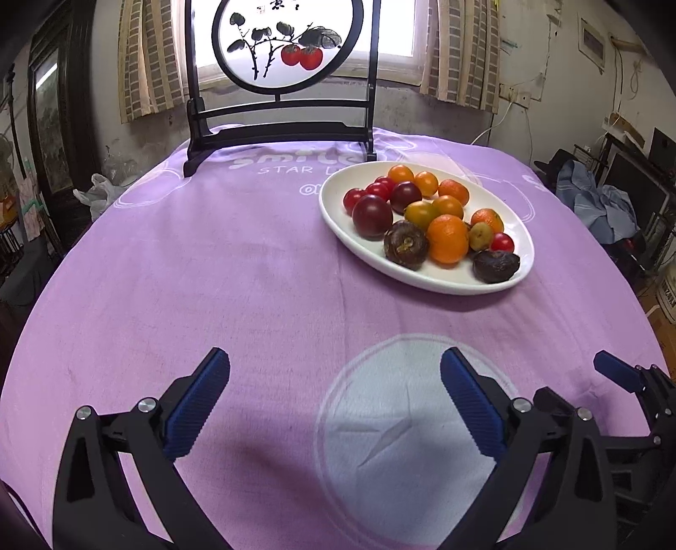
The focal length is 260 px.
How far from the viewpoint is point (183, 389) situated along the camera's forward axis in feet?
0.25

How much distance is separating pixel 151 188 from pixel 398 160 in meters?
0.45

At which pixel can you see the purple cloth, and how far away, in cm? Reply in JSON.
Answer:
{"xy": [254, 275], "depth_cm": 23.0}

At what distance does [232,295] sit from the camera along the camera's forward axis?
0.701 ft

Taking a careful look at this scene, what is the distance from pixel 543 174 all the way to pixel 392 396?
1383mm

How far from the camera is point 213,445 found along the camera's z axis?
127 mm

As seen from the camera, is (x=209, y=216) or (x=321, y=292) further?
(x=209, y=216)

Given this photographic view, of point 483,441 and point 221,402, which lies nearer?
point 483,441

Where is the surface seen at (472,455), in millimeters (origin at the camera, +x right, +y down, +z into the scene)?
(91, 116, 124)

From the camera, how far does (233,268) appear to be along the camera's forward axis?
236 millimetres

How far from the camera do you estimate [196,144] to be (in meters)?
0.41

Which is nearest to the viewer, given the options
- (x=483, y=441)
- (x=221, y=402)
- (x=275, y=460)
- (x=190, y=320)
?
(x=483, y=441)

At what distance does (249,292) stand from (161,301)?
89 millimetres

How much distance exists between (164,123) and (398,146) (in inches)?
43.97

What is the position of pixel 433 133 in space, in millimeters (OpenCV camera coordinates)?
(446, -650, 974)

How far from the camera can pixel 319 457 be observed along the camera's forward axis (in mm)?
129

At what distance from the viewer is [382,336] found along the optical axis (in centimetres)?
19.1

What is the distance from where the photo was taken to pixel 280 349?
18.2 cm
